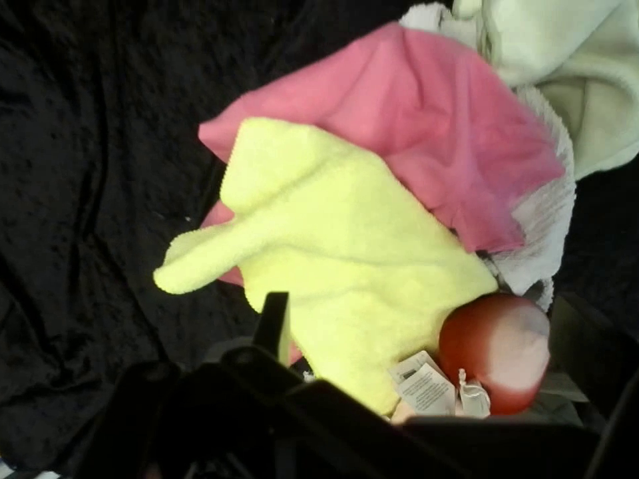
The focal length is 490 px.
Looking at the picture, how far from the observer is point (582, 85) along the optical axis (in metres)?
0.308

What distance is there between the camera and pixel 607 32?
0.266 metres

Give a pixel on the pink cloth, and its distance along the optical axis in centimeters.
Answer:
(408,113), 28.0 centimeters

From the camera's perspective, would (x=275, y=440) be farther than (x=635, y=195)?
No

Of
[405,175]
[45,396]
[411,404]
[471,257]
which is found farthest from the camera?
[45,396]

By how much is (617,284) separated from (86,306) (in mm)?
481

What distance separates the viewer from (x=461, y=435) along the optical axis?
0.091m

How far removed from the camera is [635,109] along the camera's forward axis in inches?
11.59

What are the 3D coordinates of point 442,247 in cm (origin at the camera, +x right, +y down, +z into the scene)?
(7.1, 0.5, 27.7)

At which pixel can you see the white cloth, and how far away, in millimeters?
(544, 219), 297 millimeters

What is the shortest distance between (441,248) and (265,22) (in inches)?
9.34

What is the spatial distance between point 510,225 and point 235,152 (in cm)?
17.6

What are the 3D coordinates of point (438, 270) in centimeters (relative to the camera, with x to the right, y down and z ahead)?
(7.1, 1.9, 29.0)

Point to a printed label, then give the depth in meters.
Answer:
(427, 389), 0.338 meters

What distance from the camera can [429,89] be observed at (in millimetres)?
275

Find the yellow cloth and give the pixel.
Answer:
(341, 253)

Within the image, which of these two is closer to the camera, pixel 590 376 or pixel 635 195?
pixel 590 376

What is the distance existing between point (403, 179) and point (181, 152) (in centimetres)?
23.9

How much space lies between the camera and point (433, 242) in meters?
0.275

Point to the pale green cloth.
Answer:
[611, 87]

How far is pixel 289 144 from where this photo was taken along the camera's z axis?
0.298m

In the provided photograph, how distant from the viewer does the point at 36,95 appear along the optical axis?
0.448 m
